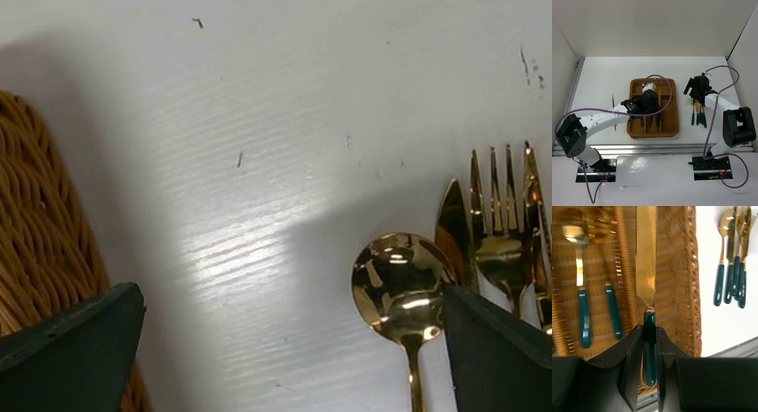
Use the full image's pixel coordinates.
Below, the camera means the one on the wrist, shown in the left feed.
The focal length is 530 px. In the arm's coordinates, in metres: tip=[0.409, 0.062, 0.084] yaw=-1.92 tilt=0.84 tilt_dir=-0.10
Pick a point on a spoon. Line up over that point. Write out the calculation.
Spoon: pixel (403, 281)
Going straight down, the gripper lands at: (342, 265)
Error right in the image ≈ 0.027 m
Error up in the image ≈ -0.003 m
Image right, in the arm's axes = (cos(yaw), sin(yaw)) = (cos(-1.92), sin(-1.92)) = (-0.342, -0.940)
Image up, in the arm's axes = (-sin(yaw), cos(yaw)) = (0.940, -0.342)
Move = error right × image right + error up × image up = 0.027 × (-0.342, -0.940) + (-0.003) × (0.940, -0.342) = (-0.012, -0.024) m
Target = tip + move = (0.409, 0.062) + (-0.012, -0.024) = (0.397, 0.038) m
Length of the move = √((-0.012)² + (-0.024)²) = 0.027 m
Already lined up (within 0.02 m)? 0.027 ≥ 0.02, so no
